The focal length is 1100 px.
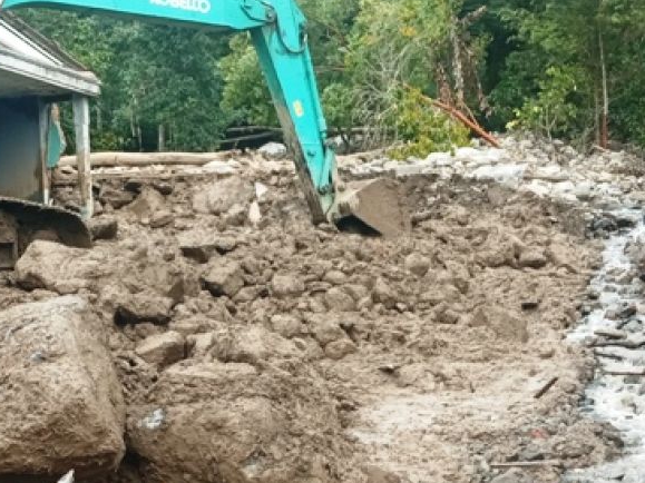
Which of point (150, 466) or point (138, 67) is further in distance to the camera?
point (138, 67)

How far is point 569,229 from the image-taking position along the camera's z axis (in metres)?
11.9

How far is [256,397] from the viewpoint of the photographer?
18.6 feet

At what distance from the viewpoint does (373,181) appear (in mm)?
11136

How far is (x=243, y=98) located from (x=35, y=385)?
19.3m

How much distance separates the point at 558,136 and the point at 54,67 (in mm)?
11494

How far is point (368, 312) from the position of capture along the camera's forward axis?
869 cm

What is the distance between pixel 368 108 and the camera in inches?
851

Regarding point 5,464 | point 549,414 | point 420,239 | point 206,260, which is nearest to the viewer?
point 5,464

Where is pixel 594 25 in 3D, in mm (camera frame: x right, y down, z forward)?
(5124, -4085, 21483)

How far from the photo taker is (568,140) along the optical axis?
2144 centimetres

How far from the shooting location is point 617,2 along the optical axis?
811 inches

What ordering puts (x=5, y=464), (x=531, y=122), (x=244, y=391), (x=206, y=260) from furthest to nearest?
(x=531, y=122), (x=206, y=260), (x=244, y=391), (x=5, y=464)

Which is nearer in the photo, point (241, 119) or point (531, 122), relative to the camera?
point (531, 122)

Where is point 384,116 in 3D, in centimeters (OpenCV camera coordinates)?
(113, -228, 2035)

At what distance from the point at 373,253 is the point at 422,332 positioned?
4.91 ft

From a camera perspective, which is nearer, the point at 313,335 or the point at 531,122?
the point at 313,335

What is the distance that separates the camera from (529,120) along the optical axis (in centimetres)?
2062

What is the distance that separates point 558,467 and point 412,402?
128 cm

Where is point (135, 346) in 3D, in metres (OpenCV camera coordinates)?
(-1.07, 0.60, 6.23)

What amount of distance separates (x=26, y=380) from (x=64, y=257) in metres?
2.21

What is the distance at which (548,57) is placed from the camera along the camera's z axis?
2354cm

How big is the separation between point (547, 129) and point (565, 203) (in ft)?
27.8
